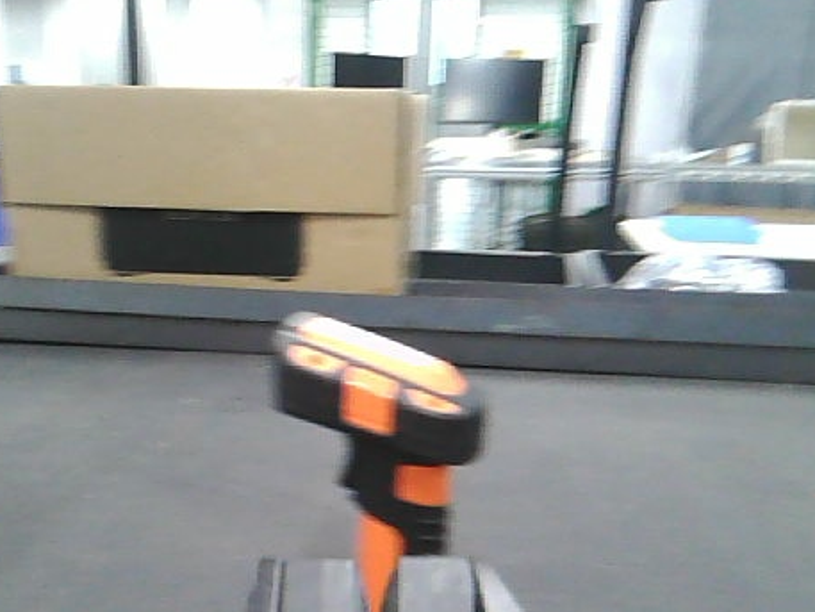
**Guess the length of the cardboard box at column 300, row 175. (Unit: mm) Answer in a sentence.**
From one end to the other, the cardboard box at column 300, row 175 is roughly 485 mm.

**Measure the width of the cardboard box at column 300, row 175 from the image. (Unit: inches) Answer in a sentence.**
Width-wise, the cardboard box at column 300, row 175 comes in at 8.7 in.

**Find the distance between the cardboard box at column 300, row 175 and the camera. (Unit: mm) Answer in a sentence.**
The cardboard box at column 300, row 175 appears at a camera distance of 1008 mm.

